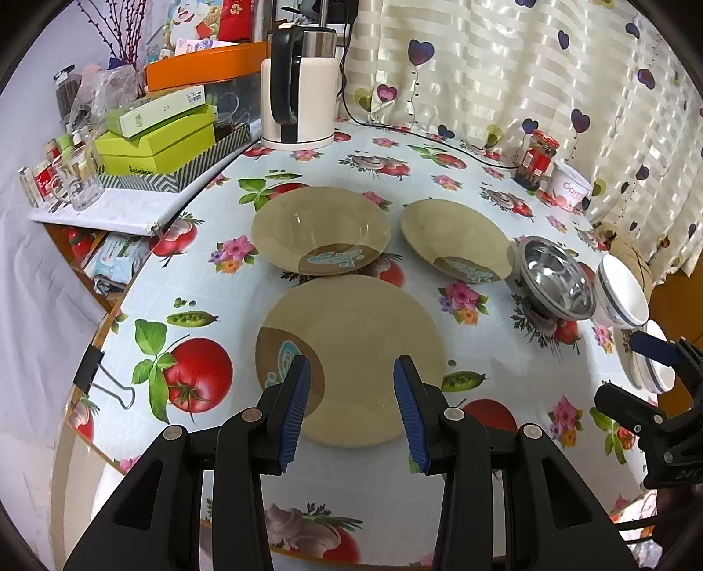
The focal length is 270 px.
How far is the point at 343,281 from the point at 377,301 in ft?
0.115

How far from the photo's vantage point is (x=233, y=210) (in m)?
0.315

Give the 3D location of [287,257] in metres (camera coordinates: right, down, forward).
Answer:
(-0.059, -0.036, 0.252)

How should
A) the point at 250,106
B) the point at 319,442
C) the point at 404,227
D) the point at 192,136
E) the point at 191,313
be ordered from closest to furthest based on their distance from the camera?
the point at 319,442, the point at 191,313, the point at 404,227, the point at 192,136, the point at 250,106

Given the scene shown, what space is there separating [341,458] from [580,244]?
0.543 metres

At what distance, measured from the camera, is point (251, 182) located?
0.355m

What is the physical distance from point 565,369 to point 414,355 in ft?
0.618

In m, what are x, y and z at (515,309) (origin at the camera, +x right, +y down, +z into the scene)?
(0.184, 0.016, 0.261)

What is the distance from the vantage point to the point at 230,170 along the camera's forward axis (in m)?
0.373

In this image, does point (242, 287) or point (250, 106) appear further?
point (250, 106)

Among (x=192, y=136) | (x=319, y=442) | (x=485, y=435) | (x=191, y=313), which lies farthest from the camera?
(x=192, y=136)

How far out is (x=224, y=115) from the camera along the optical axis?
16.52 inches

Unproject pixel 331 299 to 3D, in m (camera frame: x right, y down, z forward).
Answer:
(-0.016, 0.004, 0.237)

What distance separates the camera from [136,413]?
16.1cm

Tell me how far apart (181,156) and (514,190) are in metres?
0.633

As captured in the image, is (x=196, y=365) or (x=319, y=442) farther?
(x=196, y=365)

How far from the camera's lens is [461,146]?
21.74 inches

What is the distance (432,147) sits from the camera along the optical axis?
1.694 ft

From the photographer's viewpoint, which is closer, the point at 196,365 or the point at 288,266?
the point at 196,365

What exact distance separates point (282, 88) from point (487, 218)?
359 mm

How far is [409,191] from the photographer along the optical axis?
37.4cm

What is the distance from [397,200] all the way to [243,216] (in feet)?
0.679

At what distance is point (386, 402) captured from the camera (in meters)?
0.190
